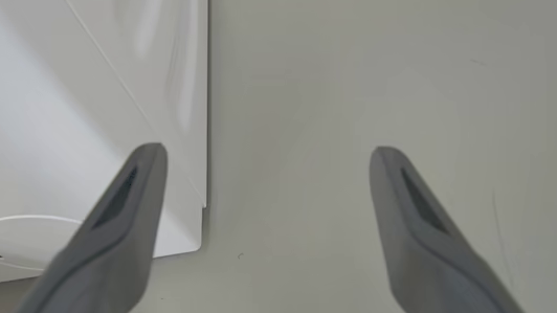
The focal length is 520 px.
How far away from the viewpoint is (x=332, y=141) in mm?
480

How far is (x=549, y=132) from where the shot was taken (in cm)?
43.7

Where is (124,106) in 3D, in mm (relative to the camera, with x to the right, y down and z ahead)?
(-98, -32, 326)

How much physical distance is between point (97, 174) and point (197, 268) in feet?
0.518

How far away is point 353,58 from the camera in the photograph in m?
0.528

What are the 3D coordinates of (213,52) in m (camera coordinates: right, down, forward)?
(-0.073, -0.118, 0.578)

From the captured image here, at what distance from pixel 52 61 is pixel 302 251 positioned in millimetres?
256

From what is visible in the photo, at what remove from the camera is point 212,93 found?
543mm

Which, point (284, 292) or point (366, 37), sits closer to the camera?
point (284, 292)

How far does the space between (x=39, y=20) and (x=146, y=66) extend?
13.4 centimetres

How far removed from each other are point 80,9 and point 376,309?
28.9cm

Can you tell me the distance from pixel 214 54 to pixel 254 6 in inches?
3.38

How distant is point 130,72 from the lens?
0.342 m

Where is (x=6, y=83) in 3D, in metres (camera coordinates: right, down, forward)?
(-0.130, -0.035, 0.240)

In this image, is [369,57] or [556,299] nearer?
[556,299]

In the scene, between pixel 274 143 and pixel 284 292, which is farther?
pixel 274 143

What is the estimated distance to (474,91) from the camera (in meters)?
0.473

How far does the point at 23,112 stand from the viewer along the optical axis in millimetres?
260

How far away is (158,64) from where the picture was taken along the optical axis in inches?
15.61

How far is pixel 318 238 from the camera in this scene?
1.429 ft

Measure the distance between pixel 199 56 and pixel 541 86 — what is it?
0.322 meters
